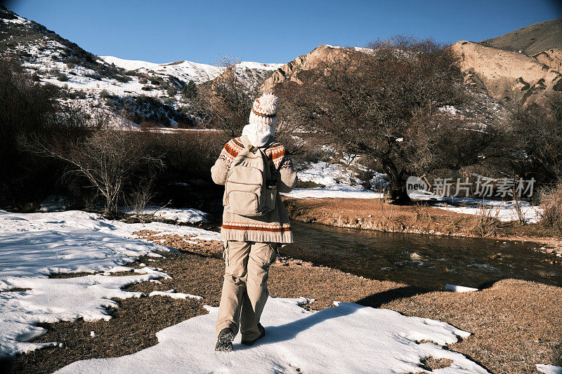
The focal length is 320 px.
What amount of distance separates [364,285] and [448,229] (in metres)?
8.42

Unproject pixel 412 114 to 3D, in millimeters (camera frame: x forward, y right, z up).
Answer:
(13570, 5612, 3083)

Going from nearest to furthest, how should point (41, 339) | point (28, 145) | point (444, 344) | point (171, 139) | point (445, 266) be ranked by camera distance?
1. point (41, 339)
2. point (444, 344)
3. point (445, 266)
4. point (28, 145)
5. point (171, 139)

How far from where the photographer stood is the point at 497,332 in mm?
3496

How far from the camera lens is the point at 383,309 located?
4.15 m

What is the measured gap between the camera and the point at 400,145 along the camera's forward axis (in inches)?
554

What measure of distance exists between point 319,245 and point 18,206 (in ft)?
34.6

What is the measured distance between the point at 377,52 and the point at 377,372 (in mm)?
15422

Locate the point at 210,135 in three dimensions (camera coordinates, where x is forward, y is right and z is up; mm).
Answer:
(18109, -4014, 2955)

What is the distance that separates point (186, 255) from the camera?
251 inches

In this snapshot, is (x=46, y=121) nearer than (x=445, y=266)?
No

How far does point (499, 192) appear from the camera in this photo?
19.3 metres

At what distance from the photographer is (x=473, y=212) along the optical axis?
13.6 metres

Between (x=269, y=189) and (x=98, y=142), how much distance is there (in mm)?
10161

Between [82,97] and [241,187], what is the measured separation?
35.5m

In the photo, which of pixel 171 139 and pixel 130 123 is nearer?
pixel 130 123

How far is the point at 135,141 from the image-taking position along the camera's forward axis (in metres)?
13.0

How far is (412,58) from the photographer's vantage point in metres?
14.5

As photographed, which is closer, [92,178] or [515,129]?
[92,178]

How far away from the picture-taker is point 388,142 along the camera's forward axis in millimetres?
14312

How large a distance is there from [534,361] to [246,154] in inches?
125

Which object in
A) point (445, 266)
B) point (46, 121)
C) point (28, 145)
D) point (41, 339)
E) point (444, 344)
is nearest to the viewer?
point (41, 339)

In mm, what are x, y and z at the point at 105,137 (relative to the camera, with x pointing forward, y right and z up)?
(10648, -5883, 1667)
